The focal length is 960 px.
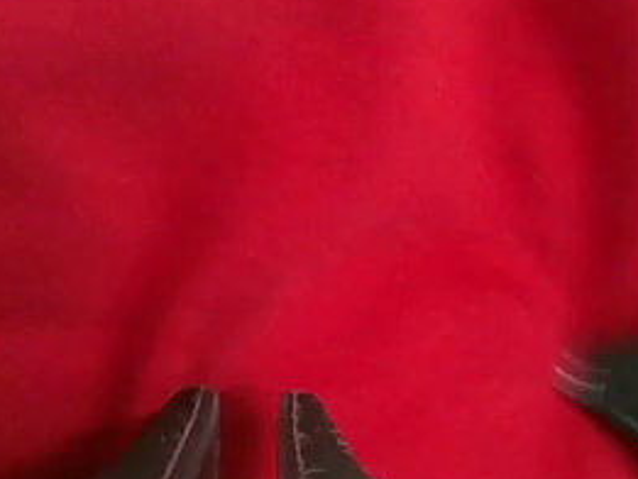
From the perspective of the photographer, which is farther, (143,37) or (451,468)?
(451,468)

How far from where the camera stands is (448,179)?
19.0 centimetres

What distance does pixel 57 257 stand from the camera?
0.457 ft

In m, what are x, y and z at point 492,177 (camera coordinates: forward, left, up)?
(0.202, -0.036, 0.013)

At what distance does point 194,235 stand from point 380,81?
0.151 feet

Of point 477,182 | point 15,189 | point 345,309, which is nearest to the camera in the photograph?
point 15,189

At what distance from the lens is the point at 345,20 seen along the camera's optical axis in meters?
0.168

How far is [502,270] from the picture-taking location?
209mm

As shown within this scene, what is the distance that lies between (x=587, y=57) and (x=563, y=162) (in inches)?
0.91

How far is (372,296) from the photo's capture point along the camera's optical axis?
18.2 centimetres

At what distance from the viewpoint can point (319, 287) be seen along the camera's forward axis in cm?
17.1

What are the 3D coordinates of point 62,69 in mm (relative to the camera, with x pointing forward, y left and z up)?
(138, 37, 24)

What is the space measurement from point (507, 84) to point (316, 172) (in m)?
0.057

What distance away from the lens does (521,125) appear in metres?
0.207

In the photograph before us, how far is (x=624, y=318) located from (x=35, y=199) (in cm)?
15.6

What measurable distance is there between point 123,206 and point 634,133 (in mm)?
128

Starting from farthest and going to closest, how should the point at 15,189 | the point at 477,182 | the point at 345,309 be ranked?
the point at 477,182
the point at 345,309
the point at 15,189

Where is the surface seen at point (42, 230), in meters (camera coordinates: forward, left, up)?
(0.138, 0.040, 0.001)

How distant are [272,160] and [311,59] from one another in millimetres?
19

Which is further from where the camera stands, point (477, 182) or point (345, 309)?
point (477, 182)

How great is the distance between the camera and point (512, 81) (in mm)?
204

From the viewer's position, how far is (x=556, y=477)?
8.96 inches
